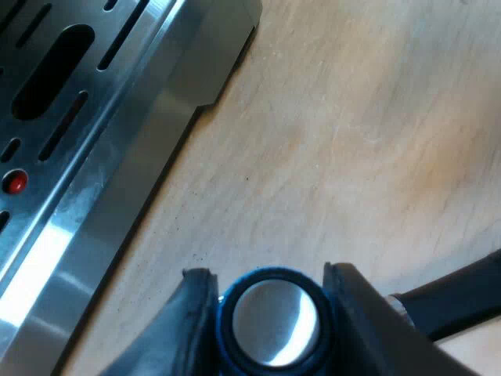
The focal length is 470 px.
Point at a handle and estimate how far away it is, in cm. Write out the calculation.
Position in the image: (458, 301)
Edge pixels: (448, 274), (471, 326)
Span in pixels = √((471 - 448)² + (326 - 274)²) = 57 px
True span ≈ 2.3 cm
Distance from the camera = focal length · true span / span in pixels = 470 · 2.3 / 57 = 19.0 cm
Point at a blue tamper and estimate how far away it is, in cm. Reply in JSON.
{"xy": [274, 321], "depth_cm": 9.9}
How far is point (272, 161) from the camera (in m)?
0.249
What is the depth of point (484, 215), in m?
0.225
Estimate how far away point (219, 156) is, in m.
0.253
